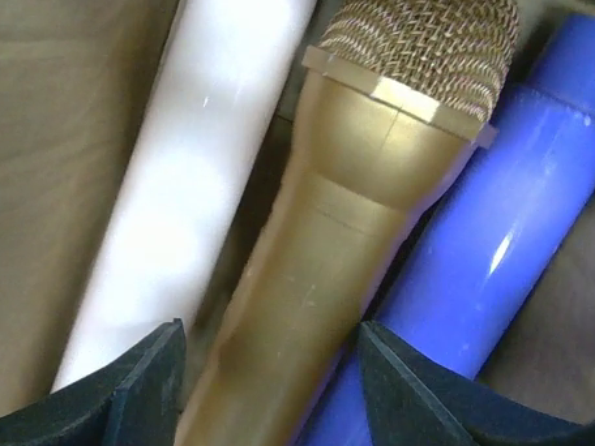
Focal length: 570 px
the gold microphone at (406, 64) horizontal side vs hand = Right.
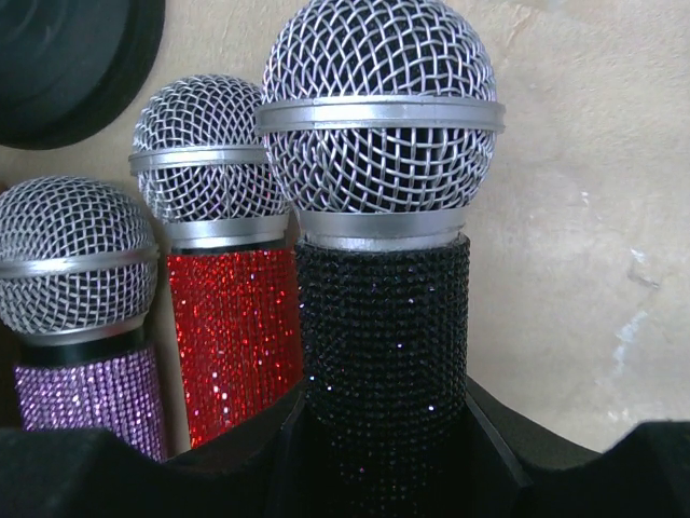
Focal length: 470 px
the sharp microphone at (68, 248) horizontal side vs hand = Left.
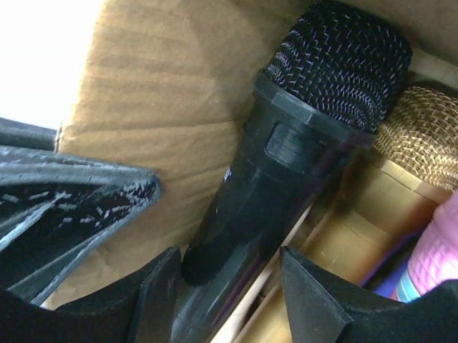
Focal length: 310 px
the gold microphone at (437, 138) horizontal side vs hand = Right.
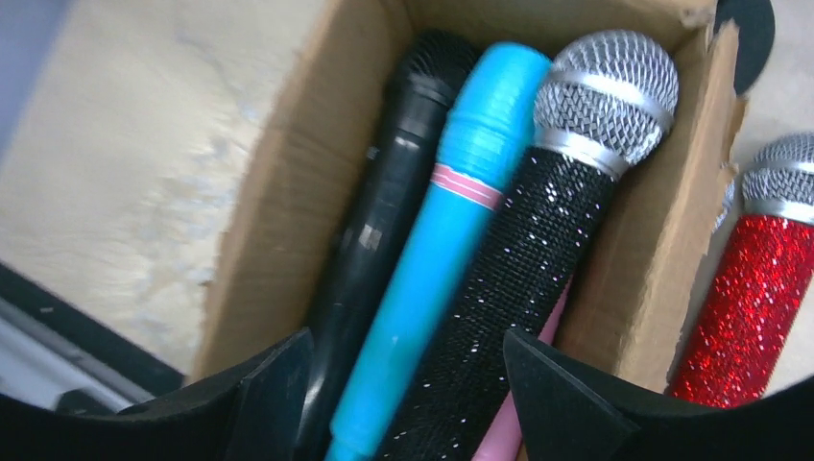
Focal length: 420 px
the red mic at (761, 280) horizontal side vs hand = Right.
